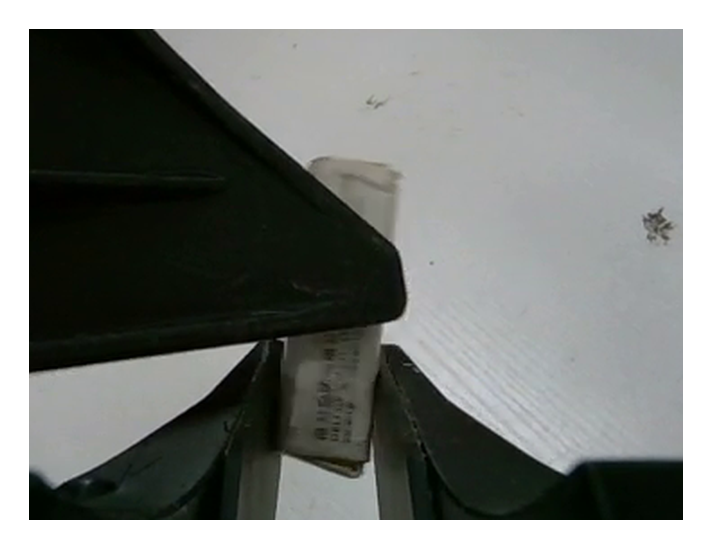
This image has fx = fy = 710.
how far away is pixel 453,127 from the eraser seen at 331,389 Around 35 centimeters
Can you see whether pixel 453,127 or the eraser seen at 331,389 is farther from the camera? Pixel 453,127
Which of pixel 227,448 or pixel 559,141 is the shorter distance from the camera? Pixel 227,448
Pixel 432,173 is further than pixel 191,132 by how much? Around 32 centimeters
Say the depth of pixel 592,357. Around 34 centimeters
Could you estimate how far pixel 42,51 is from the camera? Around 9 centimeters
